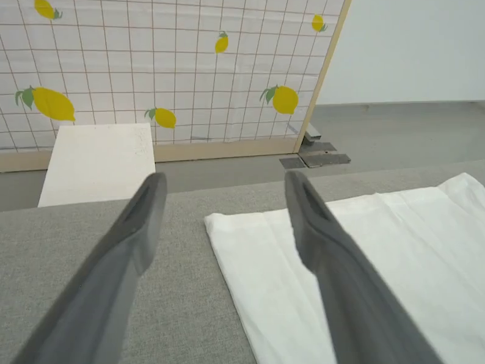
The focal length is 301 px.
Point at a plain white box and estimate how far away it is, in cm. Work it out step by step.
Position in the image: (98, 162)
Opposite edges: (48, 166), (153, 156)
Apparent span = √((153 - 48)² + (166 - 156)²) = 105 px
Actual span ≈ 22.6 cm
Distance = focal length × actual span / apparent span = 301 × 22.6 / 105 = 64.8 cm
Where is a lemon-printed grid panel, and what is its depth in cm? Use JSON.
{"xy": [6, 44], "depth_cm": 59.8}
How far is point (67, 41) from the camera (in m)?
0.623
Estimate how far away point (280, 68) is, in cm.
78.0
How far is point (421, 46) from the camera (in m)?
1.041
